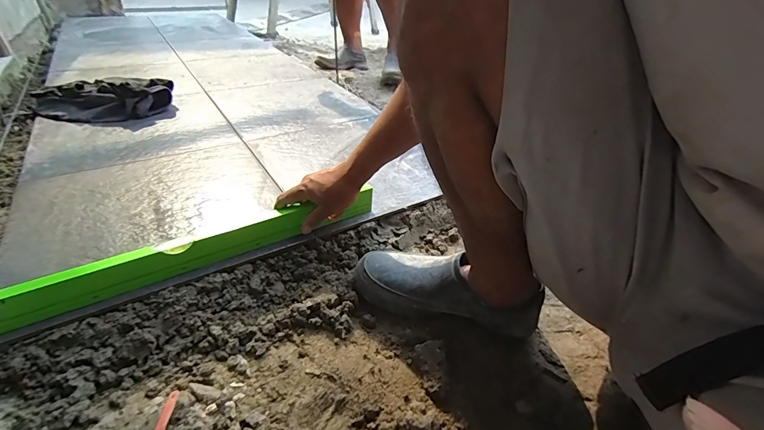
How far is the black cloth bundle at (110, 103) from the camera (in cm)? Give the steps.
Edge pixels: (34, 107), (172, 94)
Real size ≈ 35.4 cm
Size in the image = sqrt((172 - 34)^2 + (107 - 94)^2) = 139 px
Focal length ≈ 370 px
Depth = focal length * real size / size in the image = 370 * 35.4 / 139 = 94.2 cm
